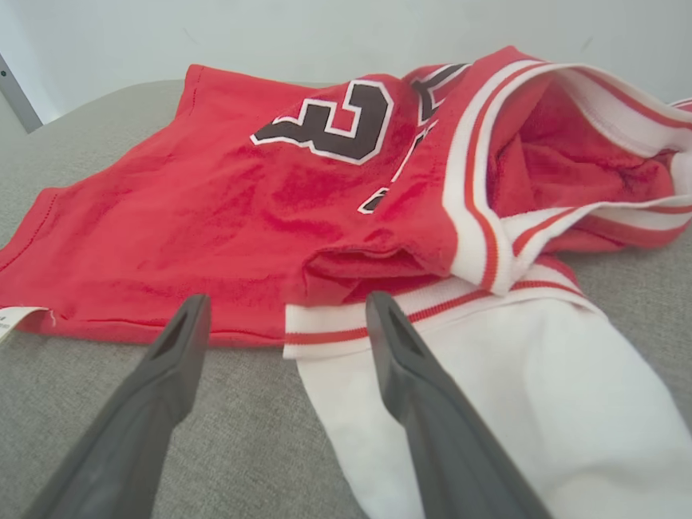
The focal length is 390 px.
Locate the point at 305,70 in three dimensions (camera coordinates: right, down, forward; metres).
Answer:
(-0.063, -0.283, 0.610)

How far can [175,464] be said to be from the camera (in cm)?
13.7

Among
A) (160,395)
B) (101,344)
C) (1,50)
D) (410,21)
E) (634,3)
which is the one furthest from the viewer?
(1,50)

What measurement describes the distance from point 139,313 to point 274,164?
0.365 ft

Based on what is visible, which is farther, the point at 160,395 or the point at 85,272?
the point at 85,272

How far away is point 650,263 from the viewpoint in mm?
167

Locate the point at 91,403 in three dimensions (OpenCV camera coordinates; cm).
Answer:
(-11.6, 6.5, 16.1)

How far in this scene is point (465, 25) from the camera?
492 millimetres

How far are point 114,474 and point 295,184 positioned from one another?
0.603 ft

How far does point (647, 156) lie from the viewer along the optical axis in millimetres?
195

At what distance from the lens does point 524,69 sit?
0.564 feet

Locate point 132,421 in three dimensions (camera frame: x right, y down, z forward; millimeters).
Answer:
(-39, 29, 65)

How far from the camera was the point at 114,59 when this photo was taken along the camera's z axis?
0.764 metres

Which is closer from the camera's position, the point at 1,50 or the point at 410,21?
the point at 410,21

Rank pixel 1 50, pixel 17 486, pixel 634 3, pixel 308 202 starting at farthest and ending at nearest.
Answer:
pixel 1 50 > pixel 634 3 > pixel 308 202 > pixel 17 486

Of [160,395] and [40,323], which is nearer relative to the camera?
[160,395]

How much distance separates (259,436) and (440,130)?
14.8cm

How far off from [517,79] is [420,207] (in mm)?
66

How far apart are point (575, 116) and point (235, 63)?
1.935 feet

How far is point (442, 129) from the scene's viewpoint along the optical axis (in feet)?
0.589

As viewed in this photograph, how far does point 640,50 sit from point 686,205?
14.49 inches

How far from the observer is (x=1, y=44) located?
895mm

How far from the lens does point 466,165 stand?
16.3 cm
